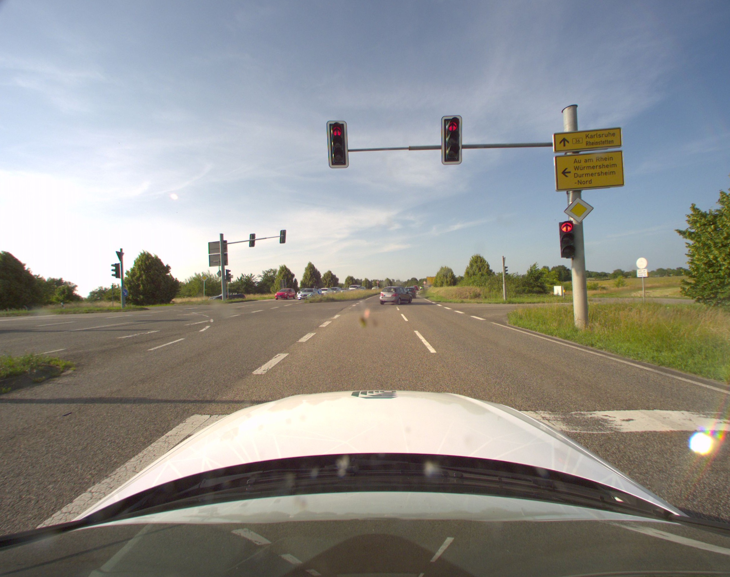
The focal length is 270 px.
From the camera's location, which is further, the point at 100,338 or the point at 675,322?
the point at 100,338

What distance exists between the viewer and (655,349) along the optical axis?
592 cm

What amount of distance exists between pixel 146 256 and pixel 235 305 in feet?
81.7

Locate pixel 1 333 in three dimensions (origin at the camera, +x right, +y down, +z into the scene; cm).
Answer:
(-1400, 174, 1038)

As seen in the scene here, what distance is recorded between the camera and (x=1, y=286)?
32.6m

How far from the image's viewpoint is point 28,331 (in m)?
10.8

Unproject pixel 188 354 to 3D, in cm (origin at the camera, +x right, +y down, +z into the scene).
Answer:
(-424, 155, 638)

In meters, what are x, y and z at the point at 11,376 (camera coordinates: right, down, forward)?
(-5.87, 1.44, 4.47)

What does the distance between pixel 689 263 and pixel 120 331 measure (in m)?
24.0

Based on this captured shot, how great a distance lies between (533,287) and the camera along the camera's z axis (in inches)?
1149

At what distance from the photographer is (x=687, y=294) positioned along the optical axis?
12030 mm

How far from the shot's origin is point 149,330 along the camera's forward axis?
10.3 metres

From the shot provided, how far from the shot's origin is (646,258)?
14615 mm

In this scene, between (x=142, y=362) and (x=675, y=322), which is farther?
(x=675, y=322)

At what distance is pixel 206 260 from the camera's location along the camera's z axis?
97.1 ft

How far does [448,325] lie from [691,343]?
6147 millimetres

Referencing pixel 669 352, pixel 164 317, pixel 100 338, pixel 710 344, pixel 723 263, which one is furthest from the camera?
pixel 164 317

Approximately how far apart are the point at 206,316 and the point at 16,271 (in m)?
40.3

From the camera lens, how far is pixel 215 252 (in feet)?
97.7

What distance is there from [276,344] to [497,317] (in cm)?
1057

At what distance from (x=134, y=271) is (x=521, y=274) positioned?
163 ft

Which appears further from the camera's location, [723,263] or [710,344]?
[723,263]

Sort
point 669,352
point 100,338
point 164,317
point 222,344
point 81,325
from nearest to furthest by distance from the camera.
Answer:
point 669,352 < point 222,344 < point 100,338 < point 81,325 < point 164,317
